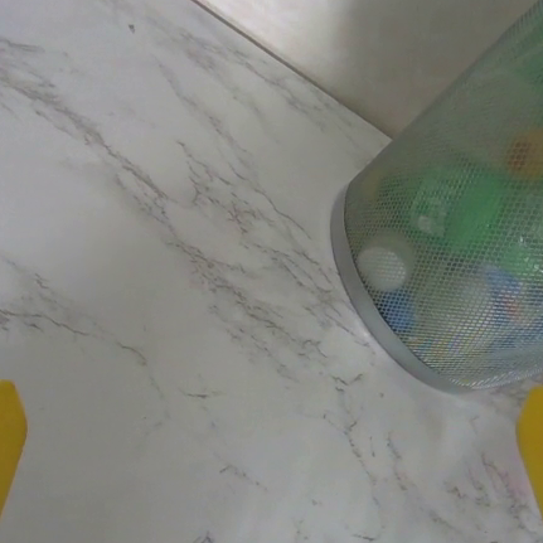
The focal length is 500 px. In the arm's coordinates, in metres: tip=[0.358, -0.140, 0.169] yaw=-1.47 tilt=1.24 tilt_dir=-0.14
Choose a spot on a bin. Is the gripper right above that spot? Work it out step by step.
Bin: at (494, 233)
Going straight down, the gripper lands at: (46, 516)
Offset right in the image ≈ 0.179 m
Offset up in the image ≈ 0.152 m
Image right, in the arm's axes = (cos(yaw), sin(yaw)) = (cos(-1.47), sin(-1.47)) = (0.101, -0.995)
Image up, in the arm's axes = (-sin(yaw), cos(yaw)) = (0.995, 0.101)
Move = offset right × image right + offset up × image up = 0.179 × (0.101, -0.995) + 0.152 × (0.995, 0.101) = (0.169, -0.163) m
Target = tip + move = (0.358, -0.140) + (0.169, -0.163) = (0.527, -0.303) m
Distance to move = √(0.169² + (-0.163)²) = 0.235 m
Lined up (within 0.02 m)? 0.235 ≥ 0.02, so no
